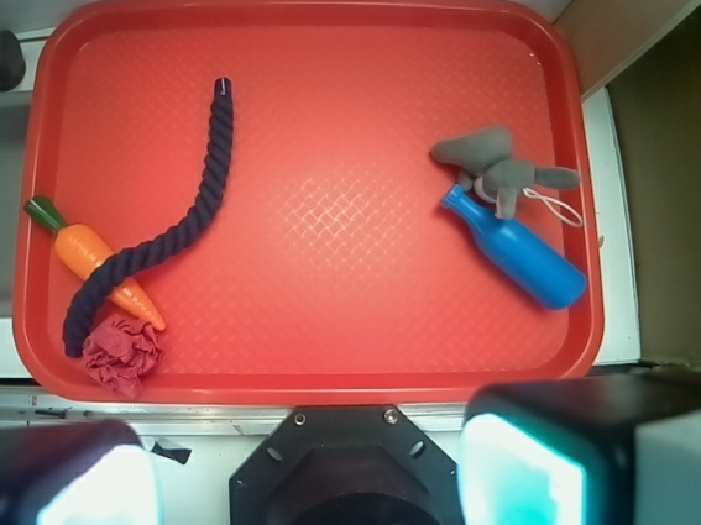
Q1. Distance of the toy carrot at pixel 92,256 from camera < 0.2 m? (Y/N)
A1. N

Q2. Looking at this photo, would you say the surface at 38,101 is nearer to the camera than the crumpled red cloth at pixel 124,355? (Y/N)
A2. N

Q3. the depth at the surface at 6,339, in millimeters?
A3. 307 mm

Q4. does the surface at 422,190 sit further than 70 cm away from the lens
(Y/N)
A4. N

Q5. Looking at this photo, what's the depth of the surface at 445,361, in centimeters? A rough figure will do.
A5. 34 cm

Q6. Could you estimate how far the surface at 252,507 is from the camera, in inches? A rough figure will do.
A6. 11 in

